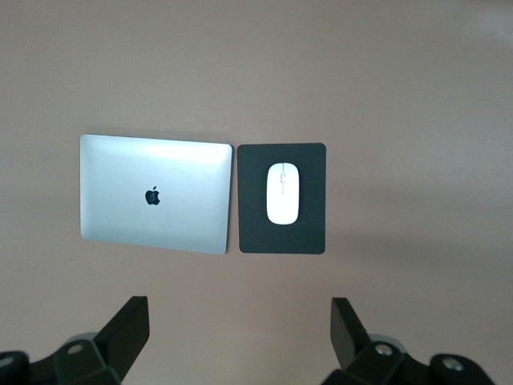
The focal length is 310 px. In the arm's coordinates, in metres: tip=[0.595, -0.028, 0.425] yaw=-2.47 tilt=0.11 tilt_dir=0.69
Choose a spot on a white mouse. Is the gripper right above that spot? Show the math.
White mouse: at (284, 174)
Where the gripper would land: (277, 209)
Error right in the image ≈ 0.013 m
Error up in the image ≈ 0.064 m
Image right, in the arm's axes = (cos(yaw), sin(yaw)) = (cos(-2.47), sin(-2.47)) = (-0.783, -0.622)
Image up, in the arm's axes = (-sin(yaw), cos(yaw)) = (0.622, -0.783)
Move = error right × image right + error up × image up = 0.013 × (-0.783, -0.622) + 0.064 × (0.622, -0.783) = (0.030, -0.058) m
Target = tip + move = (0.595, -0.028) + (0.030, -0.058) = (0.625, -0.086) m
Distance to move = √(0.030² + (-0.058)²) = 0.065 m
Lined up (within 0.02 m)? 0.065 ≥ 0.02, so no
